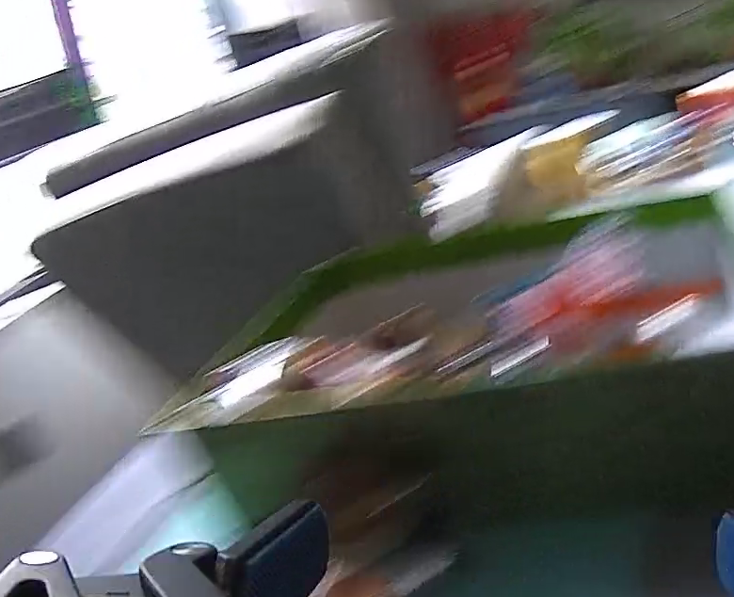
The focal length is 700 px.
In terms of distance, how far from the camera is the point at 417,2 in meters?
2.669

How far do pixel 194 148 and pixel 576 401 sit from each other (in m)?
0.648

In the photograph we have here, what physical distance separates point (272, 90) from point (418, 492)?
626 millimetres

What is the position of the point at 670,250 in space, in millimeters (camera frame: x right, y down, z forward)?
(181, -31, 393)

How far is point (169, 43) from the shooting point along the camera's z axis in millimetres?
1932

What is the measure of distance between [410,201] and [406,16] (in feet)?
6.585

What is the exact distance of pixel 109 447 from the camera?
1415mm

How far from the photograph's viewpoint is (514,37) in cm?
250.5

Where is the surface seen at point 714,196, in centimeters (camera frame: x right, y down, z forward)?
(20.2, -6.3, 37.4)

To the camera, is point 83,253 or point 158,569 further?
point 83,253

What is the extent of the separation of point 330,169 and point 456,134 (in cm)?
214.6

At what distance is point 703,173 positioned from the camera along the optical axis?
0.990 m

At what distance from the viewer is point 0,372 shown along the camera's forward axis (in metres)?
1.198

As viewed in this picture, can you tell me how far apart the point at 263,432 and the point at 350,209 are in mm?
479

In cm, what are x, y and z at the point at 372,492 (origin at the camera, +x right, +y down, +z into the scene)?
(0.1, 7.2, 25.5)

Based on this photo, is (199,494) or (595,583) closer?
(595,583)

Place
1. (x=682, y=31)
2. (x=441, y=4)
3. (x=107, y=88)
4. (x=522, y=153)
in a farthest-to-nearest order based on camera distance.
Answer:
(x=441, y=4), (x=682, y=31), (x=107, y=88), (x=522, y=153)

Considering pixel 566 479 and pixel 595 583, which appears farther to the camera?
pixel 566 479

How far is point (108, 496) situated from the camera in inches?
16.82

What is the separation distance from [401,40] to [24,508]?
2.084m

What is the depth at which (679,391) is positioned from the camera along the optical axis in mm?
216

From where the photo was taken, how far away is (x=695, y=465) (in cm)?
22.7

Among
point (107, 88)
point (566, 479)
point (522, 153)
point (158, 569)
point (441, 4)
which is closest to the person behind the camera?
point (158, 569)
